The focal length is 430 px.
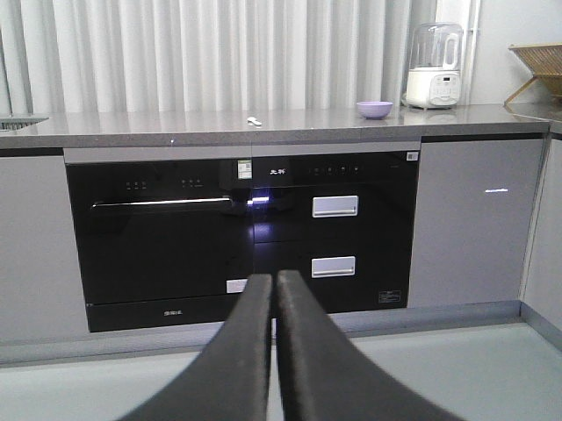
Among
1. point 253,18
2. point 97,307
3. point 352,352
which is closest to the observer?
point 352,352

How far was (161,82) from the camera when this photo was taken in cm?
197.4

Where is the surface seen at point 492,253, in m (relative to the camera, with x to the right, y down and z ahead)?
(0.823, 0.233, 1.636)

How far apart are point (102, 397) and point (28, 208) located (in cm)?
65.2

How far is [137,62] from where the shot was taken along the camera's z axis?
194.9cm

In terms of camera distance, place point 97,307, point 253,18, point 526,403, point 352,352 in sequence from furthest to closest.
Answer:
1. point 253,18
2. point 97,307
3. point 526,403
4. point 352,352

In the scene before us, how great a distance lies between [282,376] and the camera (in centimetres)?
8.6

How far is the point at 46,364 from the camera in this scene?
1576 mm

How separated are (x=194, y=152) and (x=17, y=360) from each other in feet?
3.282

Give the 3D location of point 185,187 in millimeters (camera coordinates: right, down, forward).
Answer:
(-281, -14, 1428)

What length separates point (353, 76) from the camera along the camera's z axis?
1977mm

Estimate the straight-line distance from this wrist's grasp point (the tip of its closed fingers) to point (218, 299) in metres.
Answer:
1.511

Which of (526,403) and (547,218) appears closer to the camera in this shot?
(526,403)

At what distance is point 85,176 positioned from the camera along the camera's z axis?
4.530 feet

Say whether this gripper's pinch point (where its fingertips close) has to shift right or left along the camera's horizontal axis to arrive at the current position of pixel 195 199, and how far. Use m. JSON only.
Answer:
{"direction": "left", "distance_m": 0.253}

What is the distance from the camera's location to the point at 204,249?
1.508 m

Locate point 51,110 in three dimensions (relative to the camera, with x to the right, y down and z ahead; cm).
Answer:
(-99.7, -37.1, 198.9)

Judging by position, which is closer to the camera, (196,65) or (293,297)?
(293,297)

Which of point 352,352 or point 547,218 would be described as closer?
point 352,352

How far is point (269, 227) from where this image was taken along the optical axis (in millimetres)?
1510

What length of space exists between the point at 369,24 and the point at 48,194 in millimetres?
1491

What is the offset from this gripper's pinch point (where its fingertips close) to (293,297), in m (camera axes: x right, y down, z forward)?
(0.004, -0.009, -0.033)

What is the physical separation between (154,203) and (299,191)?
0.488m

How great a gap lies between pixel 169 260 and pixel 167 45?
3.279 ft

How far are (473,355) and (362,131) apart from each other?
0.889 metres

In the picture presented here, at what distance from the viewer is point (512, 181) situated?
5.085 feet

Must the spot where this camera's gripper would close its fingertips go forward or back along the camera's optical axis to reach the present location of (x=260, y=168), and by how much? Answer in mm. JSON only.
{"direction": "forward", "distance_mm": 1322}
